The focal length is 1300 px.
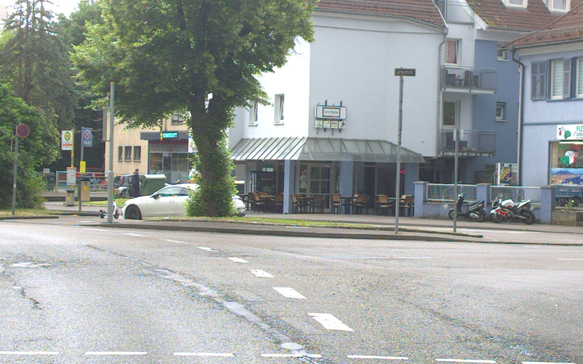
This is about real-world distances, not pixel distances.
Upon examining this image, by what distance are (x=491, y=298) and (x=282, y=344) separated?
5.96m

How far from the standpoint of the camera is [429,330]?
12.8m

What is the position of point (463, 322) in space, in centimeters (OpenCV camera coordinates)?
(181, 147, 1365)

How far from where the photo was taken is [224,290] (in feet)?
53.5

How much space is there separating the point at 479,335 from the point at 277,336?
1983 mm

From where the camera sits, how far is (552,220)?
48571mm

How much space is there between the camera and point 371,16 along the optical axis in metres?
57.0

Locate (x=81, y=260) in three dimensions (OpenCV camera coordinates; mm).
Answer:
(-3342, 1251, 20596)

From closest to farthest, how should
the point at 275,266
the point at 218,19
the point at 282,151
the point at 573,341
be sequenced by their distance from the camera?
the point at 573,341 → the point at 275,266 → the point at 218,19 → the point at 282,151

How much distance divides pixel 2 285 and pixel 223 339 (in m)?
5.81

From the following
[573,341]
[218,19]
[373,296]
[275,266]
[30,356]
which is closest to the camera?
[30,356]

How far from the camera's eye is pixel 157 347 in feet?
35.8

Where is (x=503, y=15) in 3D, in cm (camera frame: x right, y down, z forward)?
(996, -775, 6081)

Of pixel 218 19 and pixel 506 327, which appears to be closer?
pixel 506 327

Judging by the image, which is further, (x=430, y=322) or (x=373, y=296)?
(x=373, y=296)

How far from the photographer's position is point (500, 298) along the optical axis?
16.6 meters

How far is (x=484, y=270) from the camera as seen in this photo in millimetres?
21998

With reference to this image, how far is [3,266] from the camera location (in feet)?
63.5

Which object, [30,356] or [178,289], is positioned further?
[178,289]

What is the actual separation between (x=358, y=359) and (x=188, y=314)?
349 cm

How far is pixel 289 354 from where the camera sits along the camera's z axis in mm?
10636

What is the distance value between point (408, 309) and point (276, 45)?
972 inches

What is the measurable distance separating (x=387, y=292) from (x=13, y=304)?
5.03 meters
